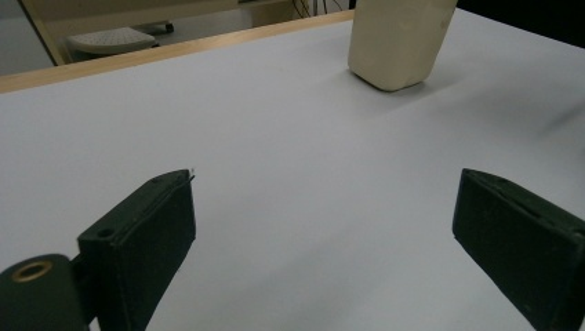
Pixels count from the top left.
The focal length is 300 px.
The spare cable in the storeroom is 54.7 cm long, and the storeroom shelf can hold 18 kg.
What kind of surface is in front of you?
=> It is a smooth, white tabletop with a wood-coloured edge.
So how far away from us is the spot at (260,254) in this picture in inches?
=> Maybe 7.5 inches.
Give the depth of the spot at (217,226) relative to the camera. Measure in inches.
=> Looks like 8.1 inches.
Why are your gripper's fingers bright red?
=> They aren't red; they're dark, nearly black.
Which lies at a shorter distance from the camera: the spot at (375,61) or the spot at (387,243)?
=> Pretty sure it's the spot at (387,243).
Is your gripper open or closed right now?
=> Your gripper is open, with a wide gap between its two fingers.
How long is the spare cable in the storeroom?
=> The spare cable is 54.7 cm long.
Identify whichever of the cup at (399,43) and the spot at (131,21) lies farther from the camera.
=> The spot at (131,21), I'd say.
